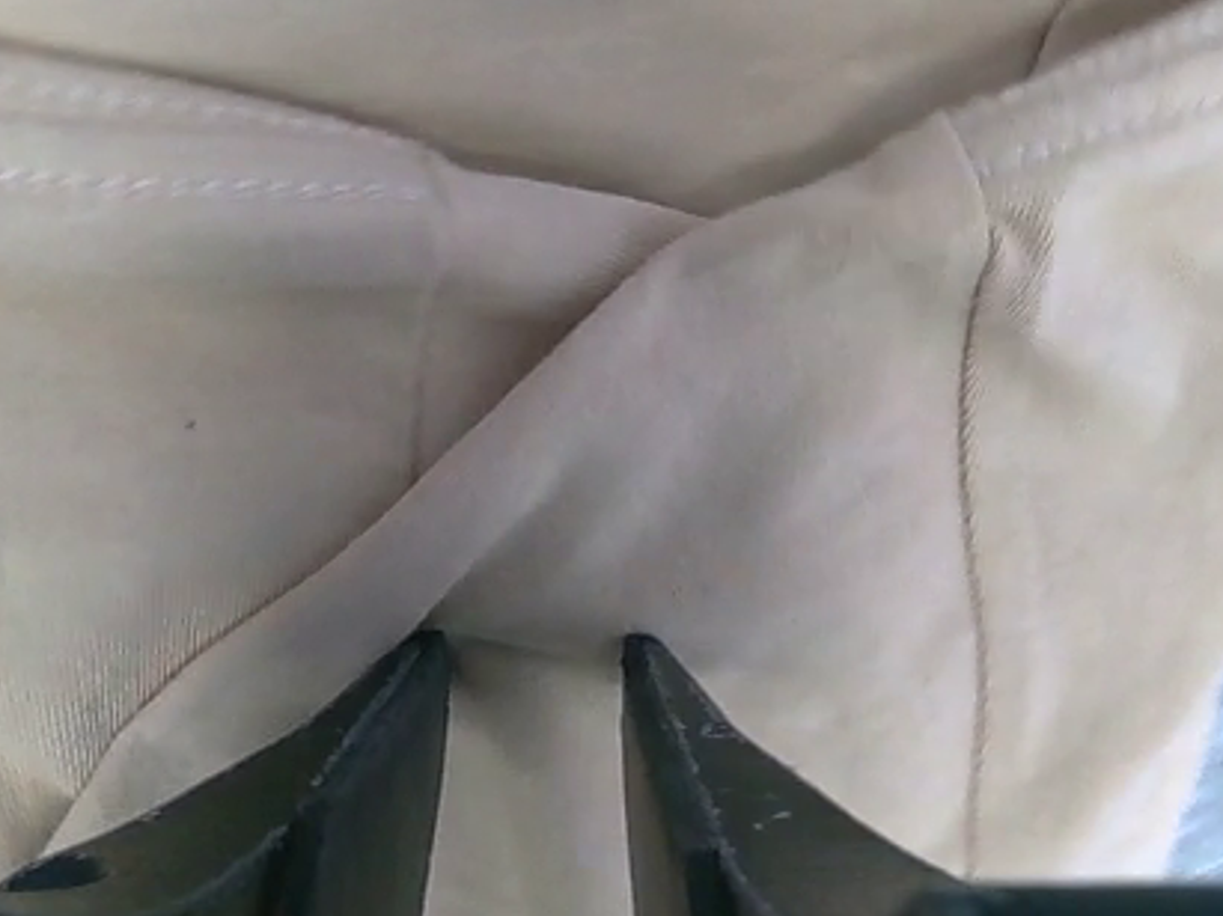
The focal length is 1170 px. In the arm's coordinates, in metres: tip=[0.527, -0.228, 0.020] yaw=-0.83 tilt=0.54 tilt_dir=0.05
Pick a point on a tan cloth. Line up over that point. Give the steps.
Tan cloth: at (798, 257)
Where the gripper would land: (522, 650)
Offset right in the picture: about 0.034 m
Offset up in the picture: about 0.049 m
Picture right, in the arm's axes = (cos(yaw), sin(yaw)) = (cos(-0.83), sin(-0.83)) = (0.675, -0.738)
Picture up, in the arm's axes = (-sin(yaw), cos(yaw)) = (0.738, 0.675)
Move = offset right * picture right + offset up * picture up = 0.034 * (0.675, -0.738) + 0.049 * (0.738, 0.675) = (0.059, 0.008) m
Goal = tip + move = (0.527, -0.228) + (0.059, 0.008) = (0.586, -0.220) m
Distance to move = sqrt(0.059^2 + 0.008^2) = 0.060 m
Lined up before the move (within 0.02 m)? 0.060 >= 0.02, so no
